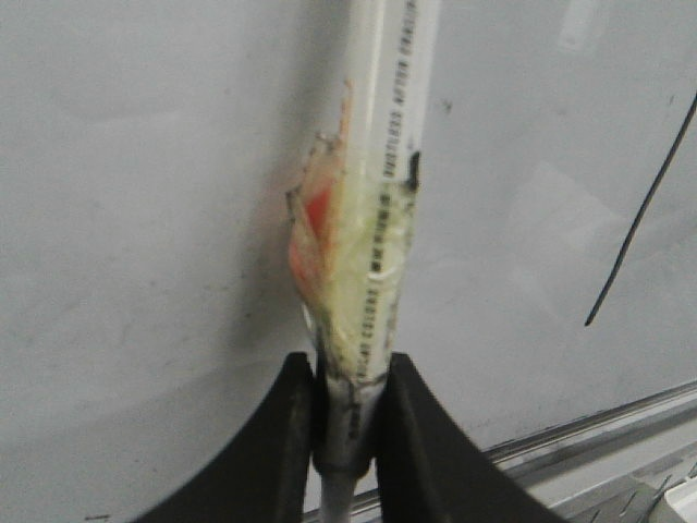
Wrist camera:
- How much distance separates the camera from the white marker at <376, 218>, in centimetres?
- 9 cm
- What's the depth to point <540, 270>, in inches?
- 6 in
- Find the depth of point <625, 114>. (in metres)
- 0.15 m
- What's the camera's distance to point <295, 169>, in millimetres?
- 108 mm
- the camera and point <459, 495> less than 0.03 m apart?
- no
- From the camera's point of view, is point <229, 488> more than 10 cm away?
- no
